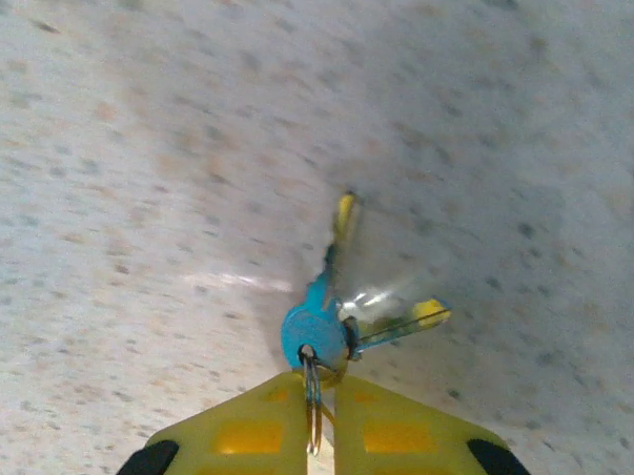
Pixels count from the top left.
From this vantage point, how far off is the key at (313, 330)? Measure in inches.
The depth is 3.4 in.
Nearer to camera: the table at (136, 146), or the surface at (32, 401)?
the table at (136, 146)
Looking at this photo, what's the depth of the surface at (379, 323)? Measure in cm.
Roughly 8.9 cm.
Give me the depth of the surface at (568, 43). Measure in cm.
Somewhere near 6.3 cm.
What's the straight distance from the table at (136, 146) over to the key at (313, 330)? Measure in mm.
That's roughly 55 mm.
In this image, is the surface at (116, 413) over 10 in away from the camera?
No.
